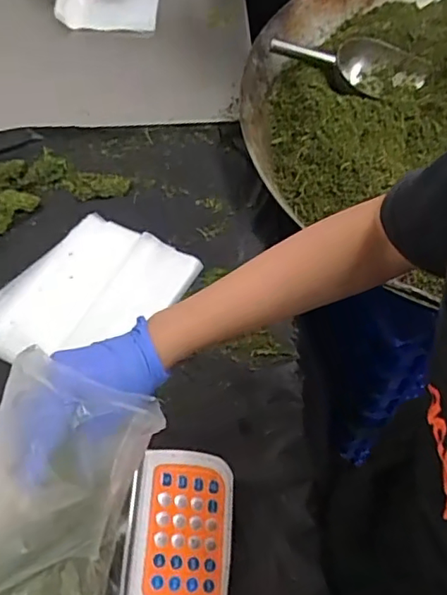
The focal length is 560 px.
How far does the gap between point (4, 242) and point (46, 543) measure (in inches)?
20.26

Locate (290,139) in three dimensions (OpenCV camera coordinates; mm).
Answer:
(104, -247, 885)

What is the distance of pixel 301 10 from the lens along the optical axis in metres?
1.008

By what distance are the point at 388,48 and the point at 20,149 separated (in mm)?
638

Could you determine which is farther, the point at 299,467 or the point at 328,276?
the point at 299,467

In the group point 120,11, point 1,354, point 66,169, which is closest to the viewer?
point 1,354

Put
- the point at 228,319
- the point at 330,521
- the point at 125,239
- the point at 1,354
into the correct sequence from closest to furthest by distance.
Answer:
the point at 228,319, the point at 330,521, the point at 1,354, the point at 125,239

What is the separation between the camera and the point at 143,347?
0.445m

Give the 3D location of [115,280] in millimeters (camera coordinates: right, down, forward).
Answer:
(-142, -22, 748)

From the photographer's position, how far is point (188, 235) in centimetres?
78.5

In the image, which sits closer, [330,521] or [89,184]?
[330,521]

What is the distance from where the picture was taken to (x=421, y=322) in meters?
0.808

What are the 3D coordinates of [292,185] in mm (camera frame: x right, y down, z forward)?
(100, -163, 820)

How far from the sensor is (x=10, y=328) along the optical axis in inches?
28.08

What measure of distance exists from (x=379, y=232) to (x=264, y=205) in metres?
0.371

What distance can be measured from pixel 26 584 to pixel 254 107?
733 millimetres

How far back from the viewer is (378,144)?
839 mm

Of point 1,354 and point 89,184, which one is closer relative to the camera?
point 1,354

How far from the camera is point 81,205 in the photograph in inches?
32.26

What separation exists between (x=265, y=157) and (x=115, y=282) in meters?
0.295

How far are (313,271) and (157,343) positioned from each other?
0.141 m

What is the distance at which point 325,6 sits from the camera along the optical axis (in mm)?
1033

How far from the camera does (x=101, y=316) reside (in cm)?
73.0
